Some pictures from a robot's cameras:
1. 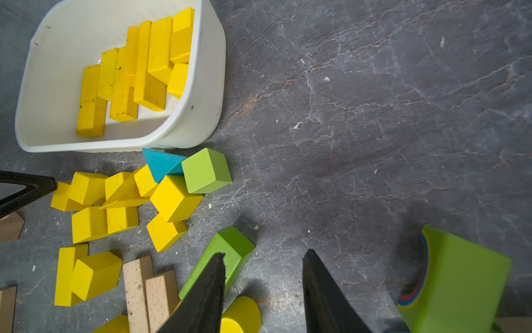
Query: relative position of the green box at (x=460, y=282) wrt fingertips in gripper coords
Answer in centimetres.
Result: Right: 10.7 cm, down: 1.2 cm, forward: 0.1 cm
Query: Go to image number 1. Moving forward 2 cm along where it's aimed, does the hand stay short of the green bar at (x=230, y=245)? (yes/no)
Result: Yes
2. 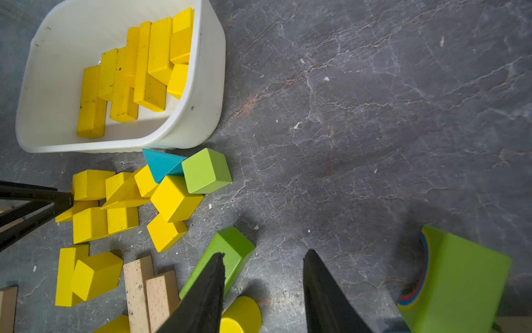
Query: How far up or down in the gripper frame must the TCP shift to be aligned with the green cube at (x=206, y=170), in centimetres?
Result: Up: 0.9 cm
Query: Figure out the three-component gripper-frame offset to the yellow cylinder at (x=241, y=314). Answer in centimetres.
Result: Left: 1.6 cm, down: 7.5 cm, forward: 1.7 cm
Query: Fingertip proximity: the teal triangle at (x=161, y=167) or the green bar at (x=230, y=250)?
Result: The green bar
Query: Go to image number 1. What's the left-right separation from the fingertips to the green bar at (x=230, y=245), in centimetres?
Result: Left: 2.6 cm
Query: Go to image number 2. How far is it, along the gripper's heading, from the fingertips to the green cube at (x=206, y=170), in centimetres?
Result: 7.9 cm
